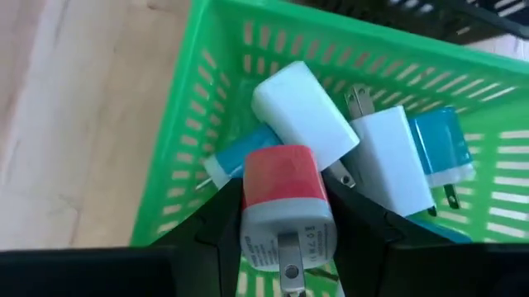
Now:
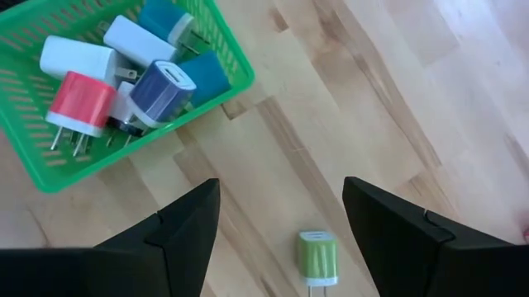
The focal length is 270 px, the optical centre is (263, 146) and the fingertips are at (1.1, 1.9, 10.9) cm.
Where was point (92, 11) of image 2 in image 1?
[370, 71]
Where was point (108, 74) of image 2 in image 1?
[327, 169]
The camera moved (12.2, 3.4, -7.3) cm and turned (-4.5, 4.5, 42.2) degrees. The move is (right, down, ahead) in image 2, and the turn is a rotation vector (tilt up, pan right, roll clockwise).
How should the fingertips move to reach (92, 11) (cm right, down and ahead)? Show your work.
In image 1: (370, 71)
Lens distortion: small
Without the rotation = (370, 71) rotated by (4.5, -4.5, -42.2) degrees = (265, 4)
Shift in x = 265 - 92 = 173 px
Pixels from centre = 265 - 263 = 2 px
Depth = (focal length · move right - pixels from centre · move ahead) / shift = (270 · 12.2 - 2 · (-7.3)) / 173 = (3294 - (-14.6)) / 173 = 3308.6 / 173 = 19.1 cm
Right of the camera ≈ -12.2 cm
Down from the camera ≈ -9.7 cm
From the fingertips = (right, down, depth) - fingertips = (-12.2, -9.7, 19.1) - (1.1, 1.9, 10.9) = (-13.3, -11.6, 8.2) cm
Between the fingers? no
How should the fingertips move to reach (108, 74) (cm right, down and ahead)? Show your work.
In image 1: (327, 169)
Lens distortion: small
Without the rotation = (327, 169) rotated by (4.5, -4.5, -42.2) degrees = (298, 109)
Shift in x = 298 - 108 = 190 px
Pixels from centre = 298 - 263 = 35 px
Depth = (focal length · move right - pixels from centre · move ahead) / shift = (270 · 12.2 - 35 · (-7.3)) / 190 = (3294 - (-255.5)) / 190 = 3549.5 / 190 = 18.7 cm
Right of the camera = (x - centre x) · depth / focal length = (108 - 263) · 18.7 / 270 = -10.7 cm
Down from the camera = (y - centre y) · depth / focal length = (74 - 146) · 18.7 / 270 = -5.0 cm
From the fingertips = (right, down, depth) - fingertips = (-10.7, -5.0, 18.7) - (1.1, 1.9, 10.9) = (-11.8, -6.9, 7.8) cm
Between the fingers? no
